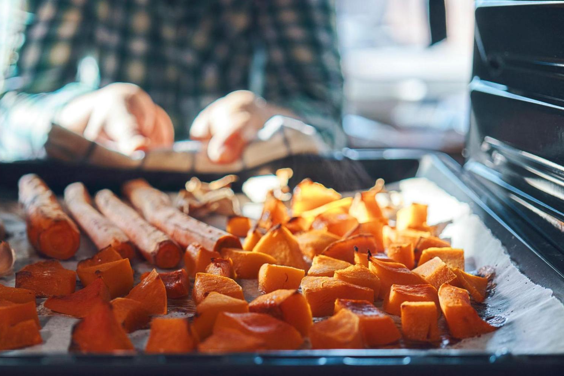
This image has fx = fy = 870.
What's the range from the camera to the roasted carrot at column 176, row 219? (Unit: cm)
approx. 64.5cm
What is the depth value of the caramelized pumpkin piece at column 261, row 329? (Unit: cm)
approx. 46.4cm
